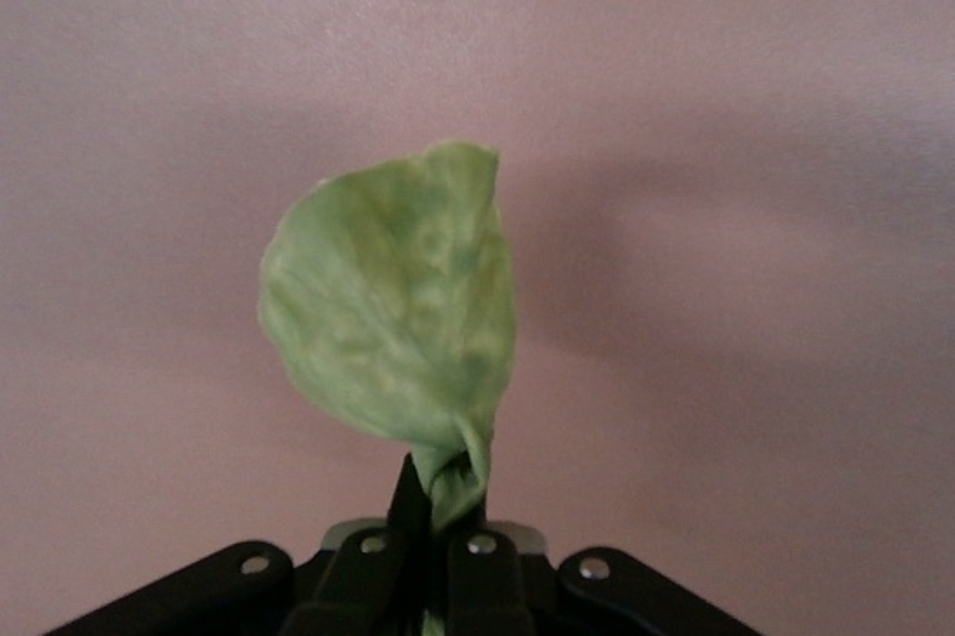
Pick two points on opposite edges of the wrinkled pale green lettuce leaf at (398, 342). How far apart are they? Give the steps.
Physical span: about 4.9 cm
Opposite edges: (282, 359), (515, 326)
Apparent span = sqrt((515 - 282)^2 + (359 - 326)^2) = 235 px
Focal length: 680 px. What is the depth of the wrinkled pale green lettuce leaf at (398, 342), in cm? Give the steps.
Distance from the camera = focal length * physical span / apparent span = 680 * 4.9 / 235 = 14.2 cm
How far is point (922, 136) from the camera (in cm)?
22.0
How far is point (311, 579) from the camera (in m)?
0.114
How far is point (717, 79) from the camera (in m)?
0.223
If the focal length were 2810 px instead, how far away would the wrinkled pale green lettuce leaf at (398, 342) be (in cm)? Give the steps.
Distance from the camera = focal length * physical span / apparent span = 2810 * 4.9 / 235 = 58.6 cm
